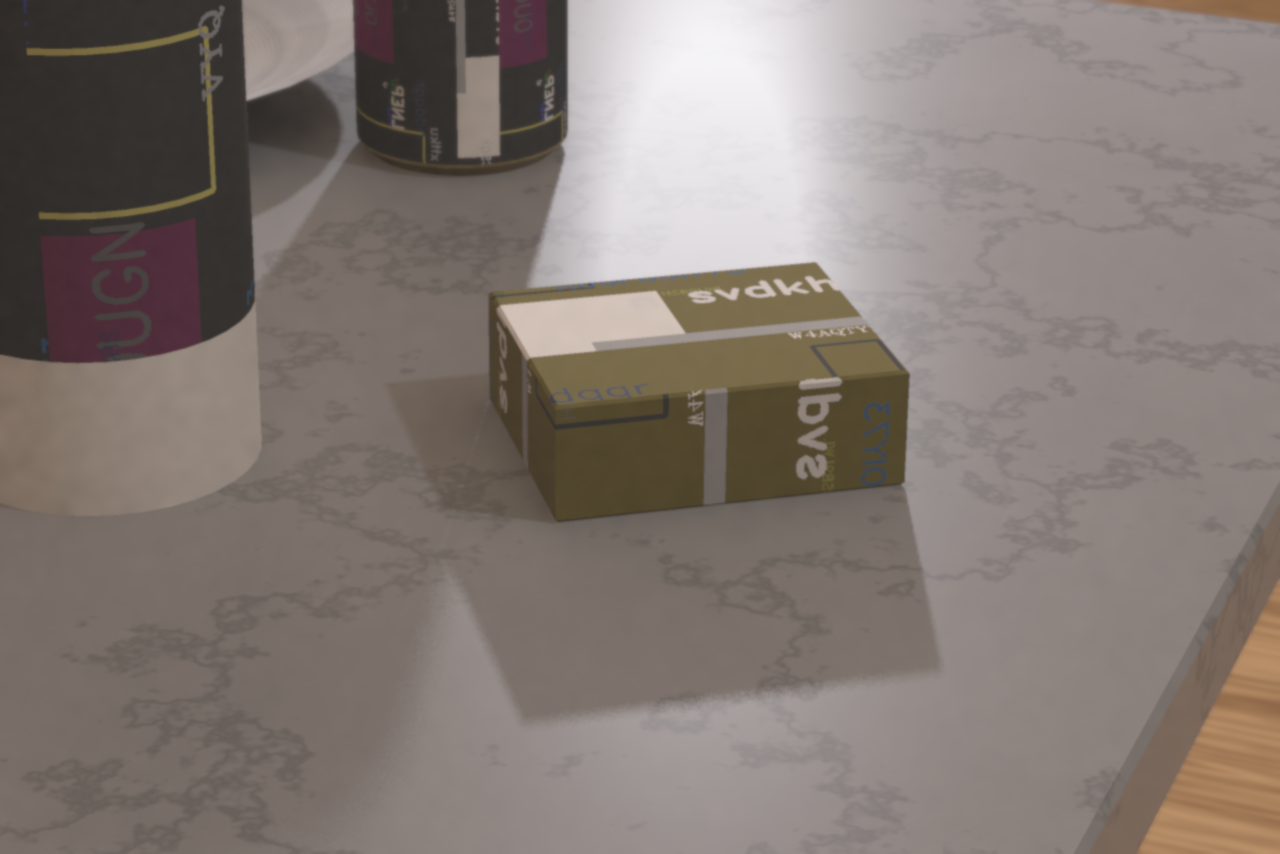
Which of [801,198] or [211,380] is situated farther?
[801,198]

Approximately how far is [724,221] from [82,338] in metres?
0.26

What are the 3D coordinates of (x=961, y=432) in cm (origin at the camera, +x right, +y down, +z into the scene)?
(8.2, 0.1, 81.8)

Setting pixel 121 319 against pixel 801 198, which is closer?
pixel 121 319

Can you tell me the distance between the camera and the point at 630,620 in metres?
0.72

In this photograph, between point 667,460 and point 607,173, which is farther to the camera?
point 607,173

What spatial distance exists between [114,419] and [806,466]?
0.17 m

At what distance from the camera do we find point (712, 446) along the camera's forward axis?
771 millimetres

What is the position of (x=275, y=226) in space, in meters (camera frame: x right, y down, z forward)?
(-0.107, -0.059, 0.945)

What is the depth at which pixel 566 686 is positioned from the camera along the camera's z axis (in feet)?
2.29

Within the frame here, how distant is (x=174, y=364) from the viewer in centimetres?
76.2

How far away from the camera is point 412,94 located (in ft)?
3.19

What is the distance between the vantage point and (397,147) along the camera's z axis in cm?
98.2

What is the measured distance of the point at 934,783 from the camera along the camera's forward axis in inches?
26.07

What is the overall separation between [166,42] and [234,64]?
0.03 meters

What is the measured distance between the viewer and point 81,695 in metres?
0.69

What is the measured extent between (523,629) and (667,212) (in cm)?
26.3

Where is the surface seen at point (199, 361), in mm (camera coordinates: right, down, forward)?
(-105, -16, 767)

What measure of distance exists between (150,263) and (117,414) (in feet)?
0.13

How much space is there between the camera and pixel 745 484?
0.78 metres

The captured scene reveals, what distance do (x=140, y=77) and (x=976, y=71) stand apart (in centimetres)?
41.9
